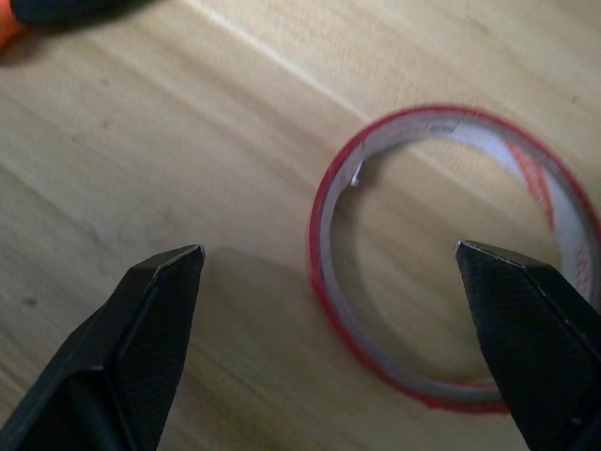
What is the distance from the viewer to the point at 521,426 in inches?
2.88

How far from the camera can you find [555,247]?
4.81 inches

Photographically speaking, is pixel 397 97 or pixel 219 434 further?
pixel 397 97

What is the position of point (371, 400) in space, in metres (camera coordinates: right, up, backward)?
(0.021, -0.049, -0.103)

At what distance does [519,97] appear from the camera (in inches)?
5.36

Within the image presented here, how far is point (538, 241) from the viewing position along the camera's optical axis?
0.123 m

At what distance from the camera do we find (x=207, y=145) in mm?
121

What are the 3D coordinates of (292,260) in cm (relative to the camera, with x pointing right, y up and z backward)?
(-0.1, -1.1, -11.2)

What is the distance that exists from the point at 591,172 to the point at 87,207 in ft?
0.559

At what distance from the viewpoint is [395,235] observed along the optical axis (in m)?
0.118

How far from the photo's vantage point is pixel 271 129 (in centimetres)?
12.4

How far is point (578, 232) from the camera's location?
122 mm

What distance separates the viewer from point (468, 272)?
9.5 cm

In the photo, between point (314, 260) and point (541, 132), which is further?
point (541, 132)

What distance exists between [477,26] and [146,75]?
0.413ft

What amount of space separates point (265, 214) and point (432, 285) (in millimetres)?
56

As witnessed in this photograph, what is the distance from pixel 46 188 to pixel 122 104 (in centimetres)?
3.6

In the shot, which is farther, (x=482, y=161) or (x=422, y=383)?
(x=482, y=161)

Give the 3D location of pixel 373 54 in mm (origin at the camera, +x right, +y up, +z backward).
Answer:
(28, 63, -135)

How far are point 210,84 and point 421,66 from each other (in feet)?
0.252

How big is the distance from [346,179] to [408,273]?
0.116 feet
